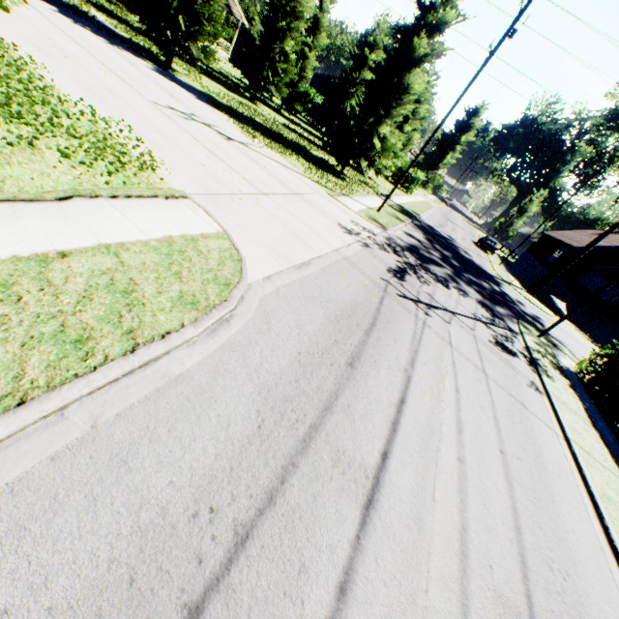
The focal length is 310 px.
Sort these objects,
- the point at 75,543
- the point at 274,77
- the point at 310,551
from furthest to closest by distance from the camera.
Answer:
the point at 274,77, the point at 310,551, the point at 75,543

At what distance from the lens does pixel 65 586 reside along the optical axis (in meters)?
2.30

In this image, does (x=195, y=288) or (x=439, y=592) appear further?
(x=195, y=288)

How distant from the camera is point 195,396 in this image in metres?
3.98

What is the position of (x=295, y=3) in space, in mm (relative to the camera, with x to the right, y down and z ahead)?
(-1024, -22347, 22594)

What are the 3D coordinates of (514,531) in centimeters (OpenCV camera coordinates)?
(348, 377, 526)

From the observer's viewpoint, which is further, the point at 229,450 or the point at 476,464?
the point at 476,464

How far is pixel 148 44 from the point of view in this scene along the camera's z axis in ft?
65.4

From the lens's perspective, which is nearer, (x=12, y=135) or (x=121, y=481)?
(x=121, y=481)

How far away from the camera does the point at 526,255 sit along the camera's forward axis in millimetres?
47594

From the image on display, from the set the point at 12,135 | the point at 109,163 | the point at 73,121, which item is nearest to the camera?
the point at 12,135

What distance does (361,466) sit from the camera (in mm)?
4535

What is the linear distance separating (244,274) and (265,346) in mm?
1845

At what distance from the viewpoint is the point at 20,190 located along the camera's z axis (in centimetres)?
495

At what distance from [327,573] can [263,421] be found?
178cm

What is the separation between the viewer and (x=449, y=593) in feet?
12.6

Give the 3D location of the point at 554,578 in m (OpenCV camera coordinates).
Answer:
(3.94, 4.33, 4.97)

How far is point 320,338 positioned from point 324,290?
1.98 meters

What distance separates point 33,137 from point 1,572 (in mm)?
7269

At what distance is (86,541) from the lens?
2533 millimetres

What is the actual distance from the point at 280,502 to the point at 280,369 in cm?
198

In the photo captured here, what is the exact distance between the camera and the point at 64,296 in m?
3.88

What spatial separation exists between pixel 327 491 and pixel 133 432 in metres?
2.43
